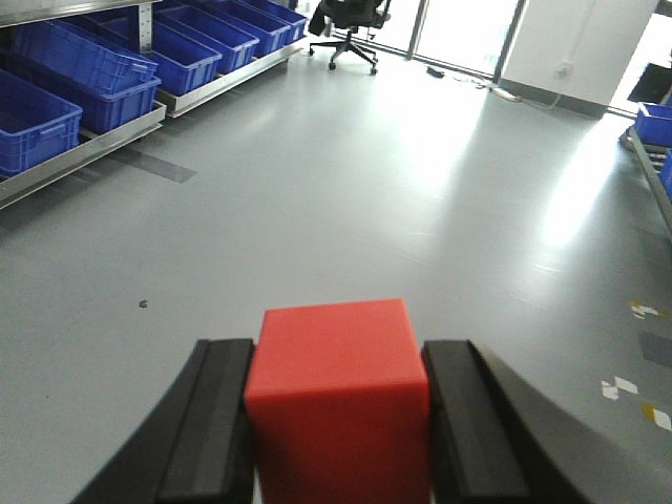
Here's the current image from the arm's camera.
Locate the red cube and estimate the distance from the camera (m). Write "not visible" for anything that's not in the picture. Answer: (338, 390), 0.09 metres
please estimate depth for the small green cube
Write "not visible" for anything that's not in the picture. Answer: not visible
